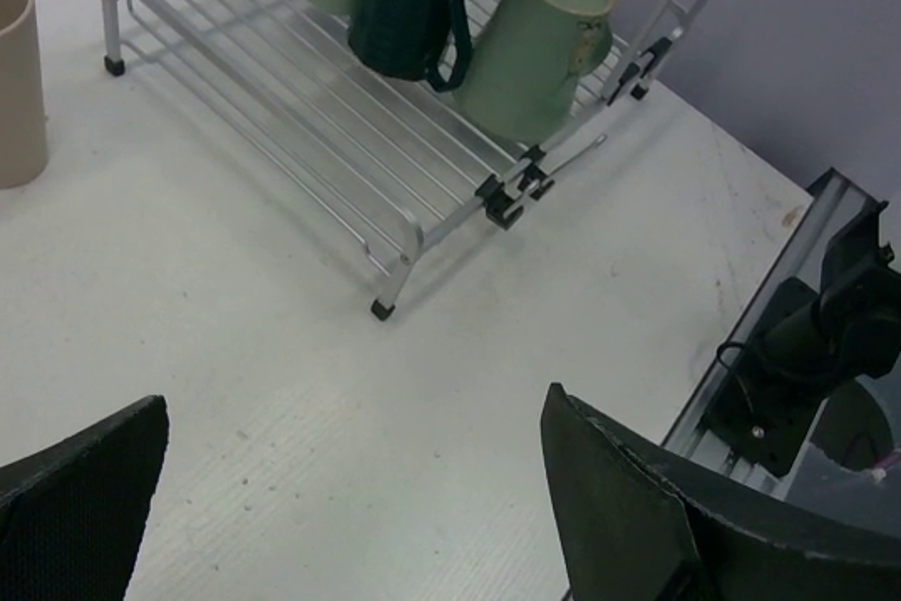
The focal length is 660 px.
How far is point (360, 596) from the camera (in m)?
0.373
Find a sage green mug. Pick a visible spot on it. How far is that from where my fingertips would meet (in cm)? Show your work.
Where the fingertips would meet: pixel (352, 436), depth ≈ 14.8 cm
Sage green mug: pixel (546, 39), depth ≈ 46.2 cm
Ahead = object depth − fingertip depth = 46.2 − 14.8 = 31.4 cm
Right of the fingertips ≈ 12.0 cm
Down from the fingertips ≈ -23.0 cm
Total distance = √(ahead² + right² + down²) = √(31.4² + 12.0² + (-23.0)²) = 40.7 cm
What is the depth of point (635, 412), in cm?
48.4
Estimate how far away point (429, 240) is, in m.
0.419
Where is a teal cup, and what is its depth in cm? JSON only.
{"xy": [409, 12], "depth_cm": 47.1}
